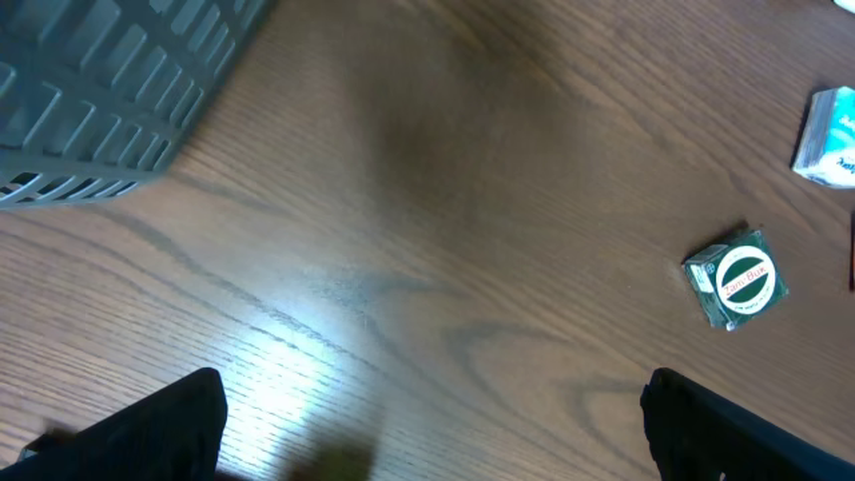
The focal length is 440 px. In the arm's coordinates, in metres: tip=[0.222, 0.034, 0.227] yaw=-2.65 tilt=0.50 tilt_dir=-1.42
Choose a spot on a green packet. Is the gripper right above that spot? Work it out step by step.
Green packet: at (731, 271)
Where the gripper would land: (374, 288)
Gap right in the image ~ 0.287 m
Gap up in the image ~ 0.013 m
Image right, in the arm's axes = (cos(yaw), sin(yaw)) = (cos(-2.65), sin(-2.65)) = (-0.882, -0.472)
Image up, in the arm's axes = (-sin(yaw), cos(yaw)) = (0.472, -0.882)
Move = gap right * image right + gap up * image up = 0.287 * (-0.882, -0.472) + 0.013 * (0.472, -0.882) = (-0.247, -0.147) m
New position = tip + move = (0.222, 0.034) + (-0.247, -0.147) = (-0.025, -0.113) m
Distance to move = sqrt((-0.247)**2 + (-0.147)**2) = 0.287 m
Lined up (within 0.02 m)? 0.287 >= 0.02, so no
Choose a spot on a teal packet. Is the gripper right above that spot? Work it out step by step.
Teal packet: at (823, 165)
Where the gripper would land: (374, 288)
Gap right in the image ~ 0.368 m
Gap up in the image ~ 0.102 m
Image right, in the arm's axes = (cos(yaw), sin(yaw)) = (cos(-2.65), sin(-2.65)) = (-0.882, -0.472)
Image up, in the arm's axes = (-sin(yaw), cos(yaw)) = (0.472, -0.882)
Move = gap right * image right + gap up * image up = 0.368 * (-0.882, -0.472) + 0.102 * (0.472, -0.882) = (-0.276, -0.264) m
New position = tip + move = (0.222, 0.034) + (-0.276, -0.264) = (-0.054, -0.230) m
Distance to move = sqrt((-0.276)**2 + (-0.264)**2) = 0.382 m
Lined up (within 0.02 m)? 0.382 >= 0.02, so no
